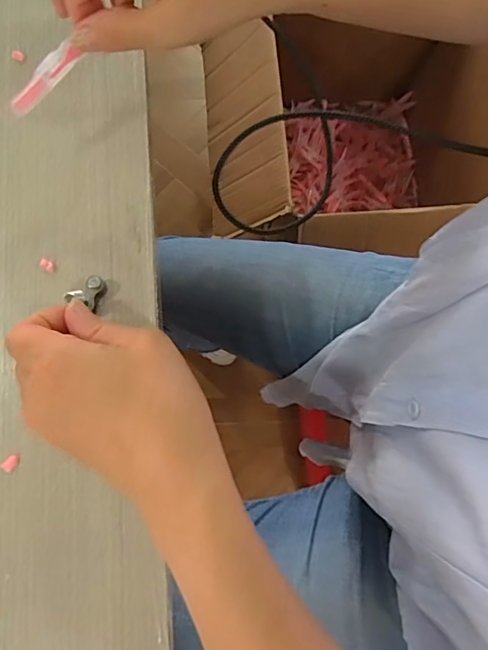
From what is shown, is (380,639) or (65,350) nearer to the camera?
(65,350)

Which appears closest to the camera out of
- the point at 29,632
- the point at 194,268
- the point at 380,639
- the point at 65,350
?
the point at 65,350

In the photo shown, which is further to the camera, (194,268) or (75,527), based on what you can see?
(194,268)

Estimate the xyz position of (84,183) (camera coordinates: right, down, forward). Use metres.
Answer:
(-0.104, -0.093, 0.300)

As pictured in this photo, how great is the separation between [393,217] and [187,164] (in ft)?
1.789

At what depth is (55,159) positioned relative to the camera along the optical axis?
0.302m

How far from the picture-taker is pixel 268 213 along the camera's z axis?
0.724 meters

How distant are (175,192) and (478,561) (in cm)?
96.7

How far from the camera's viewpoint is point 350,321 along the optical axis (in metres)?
0.491

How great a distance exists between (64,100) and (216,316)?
291mm

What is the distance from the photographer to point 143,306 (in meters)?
0.296

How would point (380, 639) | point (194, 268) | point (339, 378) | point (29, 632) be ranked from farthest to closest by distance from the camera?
point (194, 268) > point (339, 378) > point (380, 639) > point (29, 632)

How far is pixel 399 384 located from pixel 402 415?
1.9 cm

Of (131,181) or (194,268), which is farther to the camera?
(194,268)

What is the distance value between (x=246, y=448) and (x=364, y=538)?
59.2cm

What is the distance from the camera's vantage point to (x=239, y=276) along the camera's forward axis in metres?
0.529

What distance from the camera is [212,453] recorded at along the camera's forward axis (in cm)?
21.1

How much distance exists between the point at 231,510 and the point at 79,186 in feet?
0.699

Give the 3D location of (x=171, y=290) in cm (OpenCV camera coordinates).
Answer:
(-8.5, -4.3, 54.8)

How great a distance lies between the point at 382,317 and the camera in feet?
1.284

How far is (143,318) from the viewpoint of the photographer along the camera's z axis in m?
0.294

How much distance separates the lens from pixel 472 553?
230 mm

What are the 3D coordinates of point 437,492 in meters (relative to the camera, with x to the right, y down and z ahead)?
(0.094, 0.081, 0.270)
